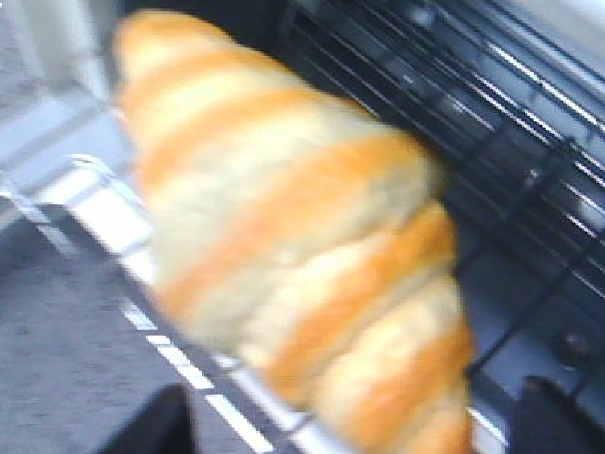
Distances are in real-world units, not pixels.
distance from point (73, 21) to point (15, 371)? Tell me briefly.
~12.4 cm
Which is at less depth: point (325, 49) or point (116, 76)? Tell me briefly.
Looks like point (116, 76).
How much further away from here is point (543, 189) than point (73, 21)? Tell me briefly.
Looks like 4.0 cm.
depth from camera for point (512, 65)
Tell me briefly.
About 30.9 cm from the camera.
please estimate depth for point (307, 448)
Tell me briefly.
Roughly 23.9 cm from the viewpoint.
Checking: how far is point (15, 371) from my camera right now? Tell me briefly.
Somewhere near 27.3 cm.
